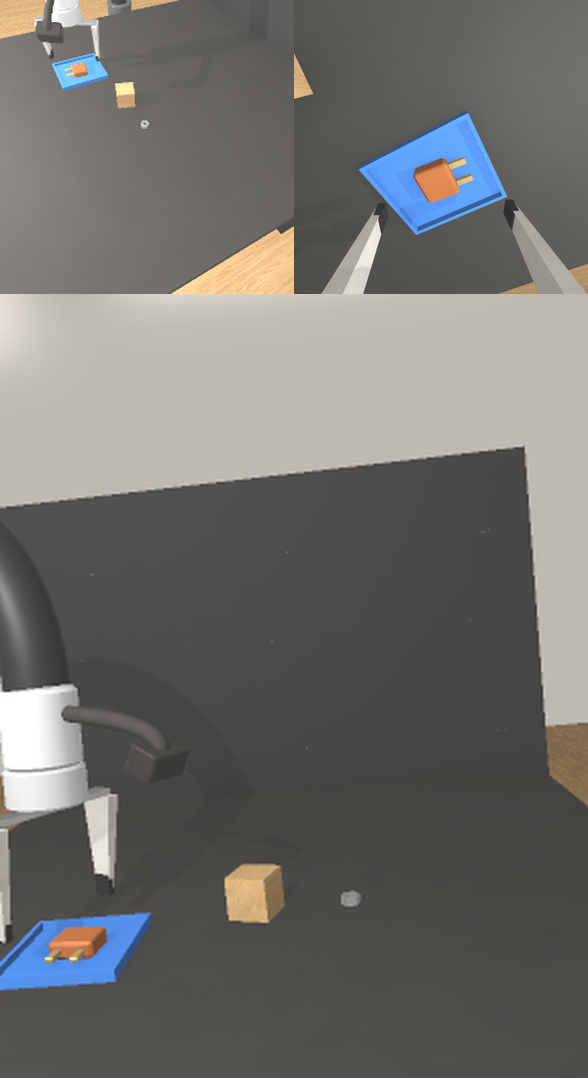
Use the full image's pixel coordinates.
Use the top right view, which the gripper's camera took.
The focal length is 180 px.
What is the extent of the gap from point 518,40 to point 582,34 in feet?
0.171

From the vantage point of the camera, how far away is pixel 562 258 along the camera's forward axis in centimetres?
27.1

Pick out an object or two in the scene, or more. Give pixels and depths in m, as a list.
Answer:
- tray (425, 151): 0.179 m
- plug (440, 179): 0.175 m

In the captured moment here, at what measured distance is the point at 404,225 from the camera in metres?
0.226

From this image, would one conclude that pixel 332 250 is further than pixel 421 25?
Yes

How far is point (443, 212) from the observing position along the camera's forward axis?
215 mm

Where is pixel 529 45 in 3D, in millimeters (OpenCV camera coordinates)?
(73, -83, 145)

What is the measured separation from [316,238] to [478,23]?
299 mm

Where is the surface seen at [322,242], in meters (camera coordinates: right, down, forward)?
(-0.154, 0.124, 0.232)

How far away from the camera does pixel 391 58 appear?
0.145 meters

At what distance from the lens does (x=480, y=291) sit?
0.982ft

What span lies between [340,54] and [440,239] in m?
0.237

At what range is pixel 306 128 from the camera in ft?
0.548

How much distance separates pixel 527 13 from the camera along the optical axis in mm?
136

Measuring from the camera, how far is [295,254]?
239mm

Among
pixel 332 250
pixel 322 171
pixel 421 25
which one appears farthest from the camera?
pixel 332 250

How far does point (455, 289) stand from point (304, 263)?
0.762 feet

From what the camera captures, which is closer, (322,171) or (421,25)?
(421,25)
